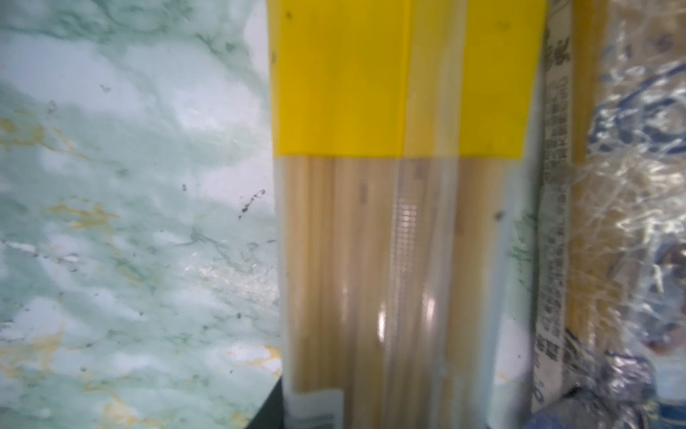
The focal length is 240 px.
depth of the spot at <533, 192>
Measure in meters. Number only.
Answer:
0.101
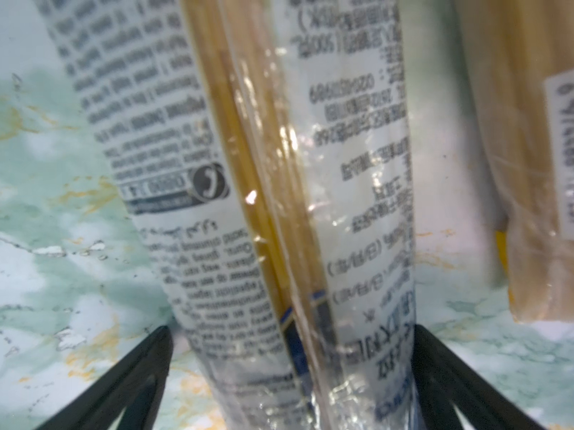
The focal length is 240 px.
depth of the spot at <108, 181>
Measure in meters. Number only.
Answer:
0.081
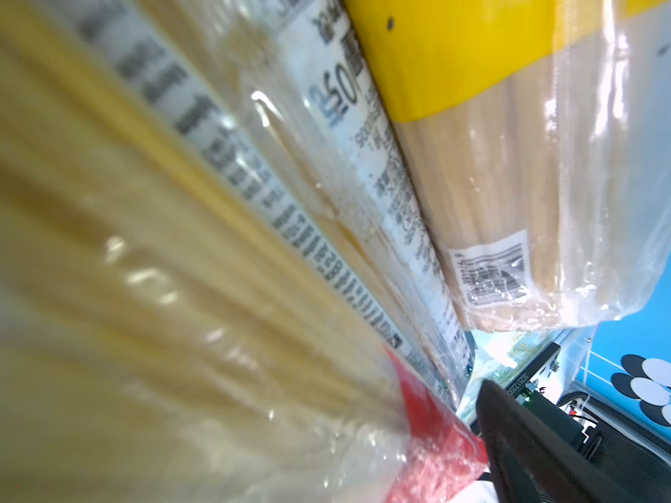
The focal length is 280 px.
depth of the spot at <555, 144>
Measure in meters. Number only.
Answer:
0.067
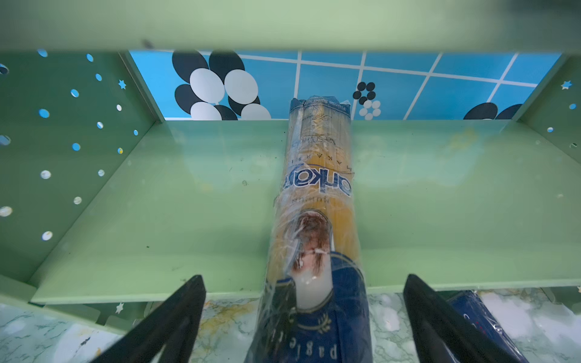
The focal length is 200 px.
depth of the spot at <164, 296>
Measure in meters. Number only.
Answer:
0.135
